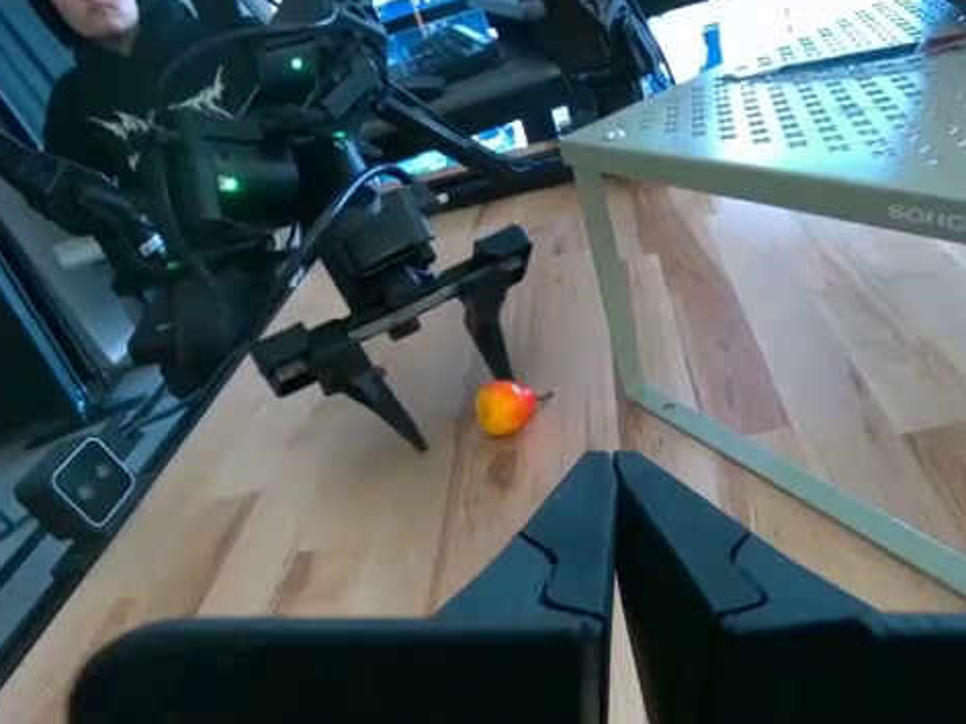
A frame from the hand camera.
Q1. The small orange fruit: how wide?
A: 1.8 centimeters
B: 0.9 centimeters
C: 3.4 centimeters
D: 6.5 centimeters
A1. C

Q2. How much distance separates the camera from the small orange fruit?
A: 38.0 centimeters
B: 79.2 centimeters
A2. A

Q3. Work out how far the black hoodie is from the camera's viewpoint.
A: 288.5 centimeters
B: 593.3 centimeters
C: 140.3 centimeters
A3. C

